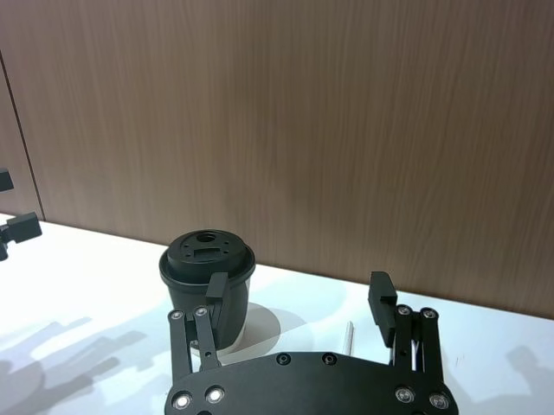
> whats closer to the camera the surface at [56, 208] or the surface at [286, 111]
The surface at [286, 111]
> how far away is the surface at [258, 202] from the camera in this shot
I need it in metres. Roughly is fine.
0.46 m
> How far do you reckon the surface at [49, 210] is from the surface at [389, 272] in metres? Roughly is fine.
0.59 m
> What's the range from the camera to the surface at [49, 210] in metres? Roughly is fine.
0.61 m
